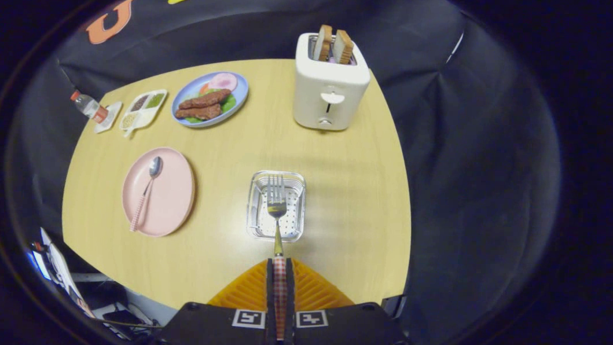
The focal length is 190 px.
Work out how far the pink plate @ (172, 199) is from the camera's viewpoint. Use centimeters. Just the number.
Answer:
30.7
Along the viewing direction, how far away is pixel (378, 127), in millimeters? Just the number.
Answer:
437
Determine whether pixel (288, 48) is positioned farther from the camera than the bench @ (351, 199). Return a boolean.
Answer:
true
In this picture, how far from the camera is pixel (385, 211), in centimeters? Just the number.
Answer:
35.7
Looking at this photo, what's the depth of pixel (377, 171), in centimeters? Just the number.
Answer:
39.1
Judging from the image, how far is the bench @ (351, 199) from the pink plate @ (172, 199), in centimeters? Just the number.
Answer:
36.8
